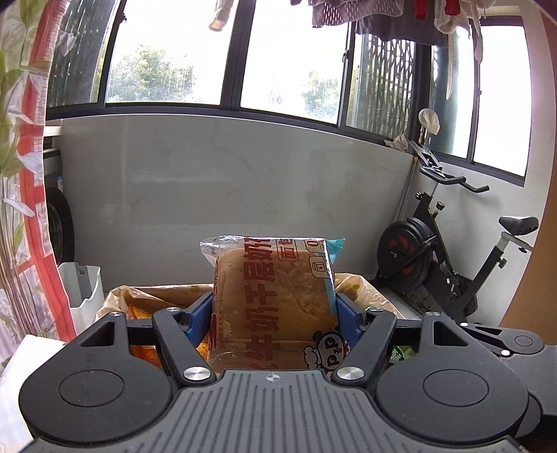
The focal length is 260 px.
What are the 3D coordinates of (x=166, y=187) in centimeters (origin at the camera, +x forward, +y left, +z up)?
(123.8, 54.7, 24.7)

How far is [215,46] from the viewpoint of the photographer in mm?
1155

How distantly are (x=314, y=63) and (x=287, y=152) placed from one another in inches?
25.80

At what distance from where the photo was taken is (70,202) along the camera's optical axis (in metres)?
1.045

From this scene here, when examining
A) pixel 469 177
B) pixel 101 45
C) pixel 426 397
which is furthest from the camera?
pixel 469 177

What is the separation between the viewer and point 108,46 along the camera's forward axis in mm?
913

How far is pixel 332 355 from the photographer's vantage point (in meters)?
0.119

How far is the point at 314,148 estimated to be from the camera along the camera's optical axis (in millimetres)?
1449

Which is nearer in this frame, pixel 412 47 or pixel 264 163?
pixel 264 163

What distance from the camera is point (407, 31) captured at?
2.916 feet

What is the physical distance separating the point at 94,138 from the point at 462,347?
1.426 metres

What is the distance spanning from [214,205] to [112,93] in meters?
0.876

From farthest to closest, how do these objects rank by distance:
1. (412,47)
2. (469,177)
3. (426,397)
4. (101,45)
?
(412,47), (469,177), (101,45), (426,397)

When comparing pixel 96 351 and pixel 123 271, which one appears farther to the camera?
pixel 123 271

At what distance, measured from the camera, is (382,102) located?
5.596ft

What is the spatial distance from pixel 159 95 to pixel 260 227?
3.148ft

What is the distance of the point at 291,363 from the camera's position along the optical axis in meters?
0.116

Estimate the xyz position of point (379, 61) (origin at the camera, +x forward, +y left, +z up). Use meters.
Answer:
(1.579, -0.830, 1.361)

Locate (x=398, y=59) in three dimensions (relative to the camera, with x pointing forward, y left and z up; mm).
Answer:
(1620, -1041, 1474)

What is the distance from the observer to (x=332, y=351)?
120mm

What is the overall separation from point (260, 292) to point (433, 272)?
156.2 centimetres

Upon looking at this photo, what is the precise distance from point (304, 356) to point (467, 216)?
1.742 m

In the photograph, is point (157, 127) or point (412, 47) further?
point (412, 47)
